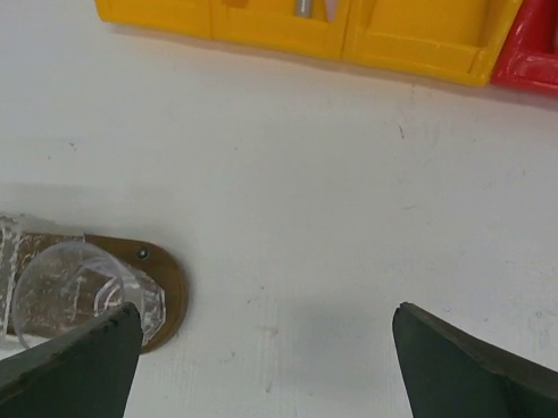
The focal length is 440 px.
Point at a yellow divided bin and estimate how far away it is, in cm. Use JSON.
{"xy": [438, 31], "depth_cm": 39.1}
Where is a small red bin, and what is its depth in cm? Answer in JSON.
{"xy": [529, 65], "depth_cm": 33.4}
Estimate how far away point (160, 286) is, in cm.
37.7
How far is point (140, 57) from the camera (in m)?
0.442
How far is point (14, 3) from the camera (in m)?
0.479
